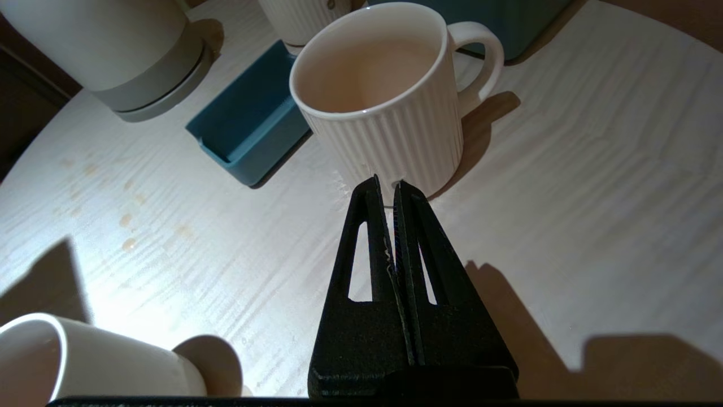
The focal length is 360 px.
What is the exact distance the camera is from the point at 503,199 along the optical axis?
0.237 meters

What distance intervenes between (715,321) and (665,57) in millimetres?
186

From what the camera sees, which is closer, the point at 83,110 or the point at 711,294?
the point at 711,294

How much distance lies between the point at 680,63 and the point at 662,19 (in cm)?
6.4

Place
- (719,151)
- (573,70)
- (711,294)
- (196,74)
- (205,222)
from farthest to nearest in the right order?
(196,74)
(205,222)
(573,70)
(719,151)
(711,294)

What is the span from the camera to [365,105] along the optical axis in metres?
0.263

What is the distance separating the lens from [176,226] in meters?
0.316

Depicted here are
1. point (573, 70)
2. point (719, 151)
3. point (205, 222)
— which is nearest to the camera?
point (719, 151)

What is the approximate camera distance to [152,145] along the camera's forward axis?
0.394m

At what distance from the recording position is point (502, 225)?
0.747 ft

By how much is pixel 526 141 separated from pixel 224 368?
25.6 centimetres

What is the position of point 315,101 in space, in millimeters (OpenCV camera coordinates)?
(-28, -63, 222)

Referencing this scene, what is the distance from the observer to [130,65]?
37.9cm

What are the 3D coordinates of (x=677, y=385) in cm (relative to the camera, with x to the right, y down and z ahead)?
(14.5, 8.2, 16.4)

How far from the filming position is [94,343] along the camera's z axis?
16.6 cm

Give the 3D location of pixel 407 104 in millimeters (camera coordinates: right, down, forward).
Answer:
(22, -49, 178)

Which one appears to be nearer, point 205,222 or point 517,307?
point 517,307

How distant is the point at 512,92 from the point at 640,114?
0.085 metres

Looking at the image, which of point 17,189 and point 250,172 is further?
point 17,189

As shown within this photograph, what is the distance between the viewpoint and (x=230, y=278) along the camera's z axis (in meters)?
0.270

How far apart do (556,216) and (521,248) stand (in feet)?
0.099

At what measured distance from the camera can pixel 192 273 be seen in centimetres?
28.3

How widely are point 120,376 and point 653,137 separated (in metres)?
0.327
